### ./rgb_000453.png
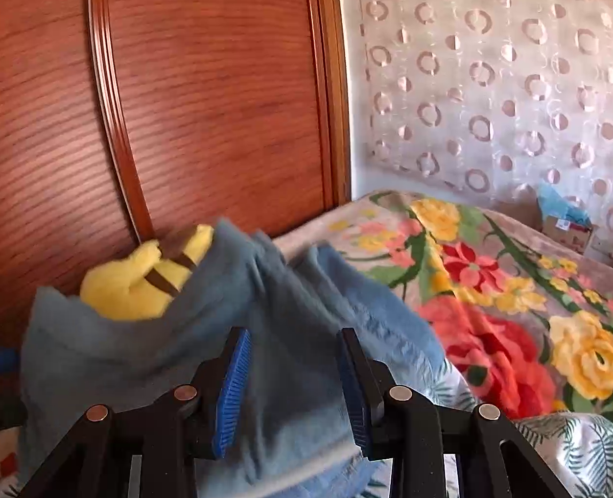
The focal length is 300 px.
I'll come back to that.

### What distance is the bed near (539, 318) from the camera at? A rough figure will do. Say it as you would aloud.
six hundred three millimetres

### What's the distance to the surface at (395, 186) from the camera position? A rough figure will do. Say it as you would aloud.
one thousand nine hundred forty-four millimetres

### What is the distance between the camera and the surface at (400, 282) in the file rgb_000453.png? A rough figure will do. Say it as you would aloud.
seven hundred forty-five millimetres

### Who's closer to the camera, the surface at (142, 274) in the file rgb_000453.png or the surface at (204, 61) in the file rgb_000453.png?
the surface at (142, 274) in the file rgb_000453.png

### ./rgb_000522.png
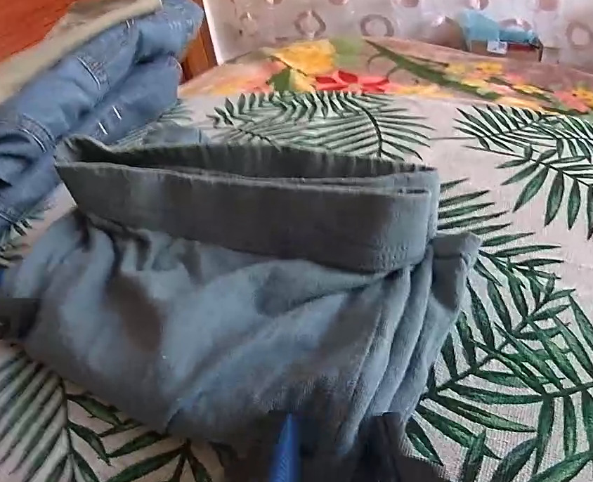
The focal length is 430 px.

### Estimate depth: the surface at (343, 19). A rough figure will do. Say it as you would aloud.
one thousand eight hundred eighty-four millimetres

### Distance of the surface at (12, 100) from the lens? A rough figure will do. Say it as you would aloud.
two hundred seventy-eight millimetres

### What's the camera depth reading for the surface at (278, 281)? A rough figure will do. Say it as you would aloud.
one hundred sixty-four millimetres

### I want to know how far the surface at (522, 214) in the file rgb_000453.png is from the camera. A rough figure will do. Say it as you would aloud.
one thousand three hundred ninety-four millimetres

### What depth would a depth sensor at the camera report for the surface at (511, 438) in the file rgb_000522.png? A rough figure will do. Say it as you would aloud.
one hundred sixteen millimetres

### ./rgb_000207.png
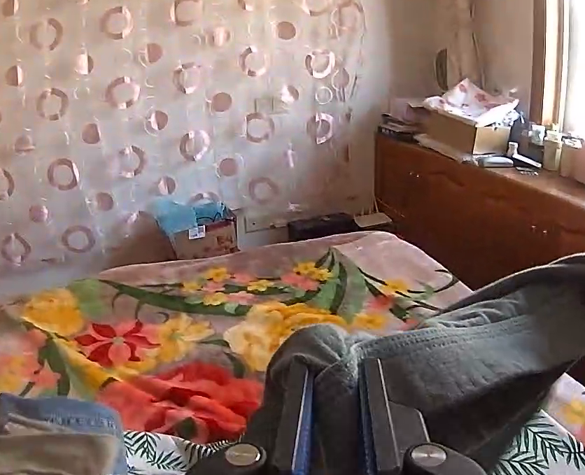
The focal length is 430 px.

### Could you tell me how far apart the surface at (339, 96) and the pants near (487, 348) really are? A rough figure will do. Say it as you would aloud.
two thousand sixty-five millimetres

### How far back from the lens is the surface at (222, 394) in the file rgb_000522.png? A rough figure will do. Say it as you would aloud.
one hundred thirty-three millimetres

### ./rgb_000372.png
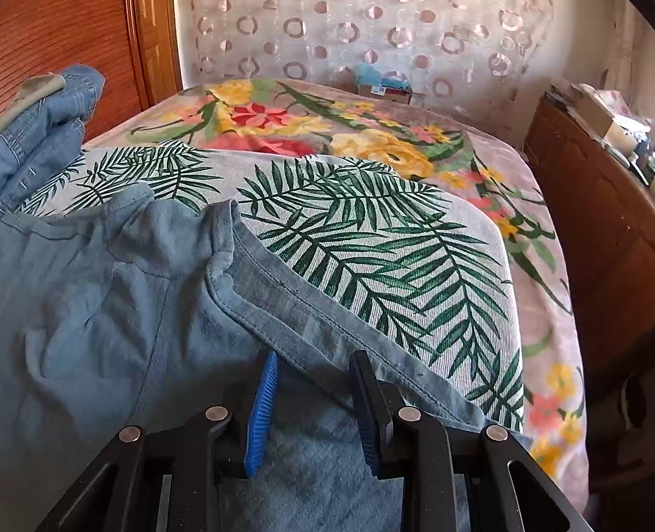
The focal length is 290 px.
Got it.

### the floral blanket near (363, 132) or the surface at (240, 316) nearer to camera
the surface at (240, 316)

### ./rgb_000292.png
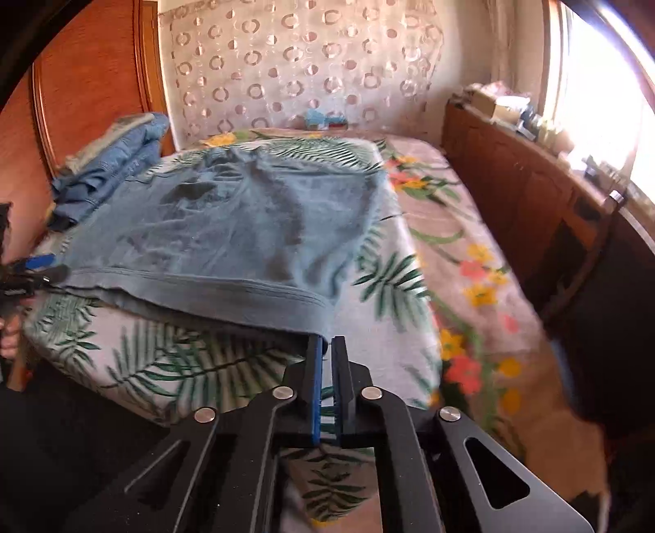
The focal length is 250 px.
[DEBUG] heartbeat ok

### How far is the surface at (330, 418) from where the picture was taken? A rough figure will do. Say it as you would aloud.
one hundred eleven millimetres

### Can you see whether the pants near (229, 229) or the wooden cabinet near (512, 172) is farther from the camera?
the wooden cabinet

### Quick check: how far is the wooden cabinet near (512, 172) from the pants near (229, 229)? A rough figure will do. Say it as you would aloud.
one thousand four hundred thirty-eight millimetres

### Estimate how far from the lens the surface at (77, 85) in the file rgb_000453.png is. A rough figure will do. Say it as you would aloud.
four hundred fifty-five millimetres

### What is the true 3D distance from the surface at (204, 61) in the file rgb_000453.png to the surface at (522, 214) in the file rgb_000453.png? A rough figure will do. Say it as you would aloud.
one thousand six hundred seventy-seven millimetres

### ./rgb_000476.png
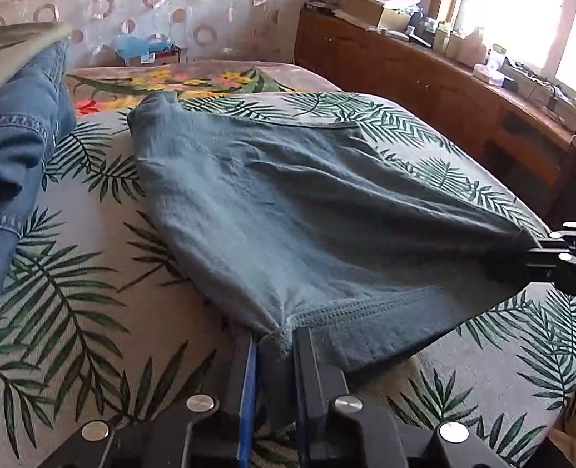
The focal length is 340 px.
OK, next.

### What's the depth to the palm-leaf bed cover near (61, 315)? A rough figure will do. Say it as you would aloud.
one hundred fifty-nine millimetres

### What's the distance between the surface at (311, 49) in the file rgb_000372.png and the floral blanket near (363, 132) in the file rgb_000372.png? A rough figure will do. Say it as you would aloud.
one thousand one hundred forty-six millimetres

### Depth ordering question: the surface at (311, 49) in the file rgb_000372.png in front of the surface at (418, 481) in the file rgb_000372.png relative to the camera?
no

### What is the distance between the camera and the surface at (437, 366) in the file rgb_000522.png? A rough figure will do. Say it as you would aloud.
one hundred forty-three millimetres

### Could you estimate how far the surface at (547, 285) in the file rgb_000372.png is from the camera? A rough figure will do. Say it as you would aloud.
four hundred ninety-five millimetres

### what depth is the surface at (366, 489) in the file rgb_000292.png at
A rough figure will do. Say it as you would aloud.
one hundred twenty-six millimetres

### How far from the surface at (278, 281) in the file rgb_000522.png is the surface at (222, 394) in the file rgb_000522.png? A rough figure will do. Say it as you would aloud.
forty-nine millimetres

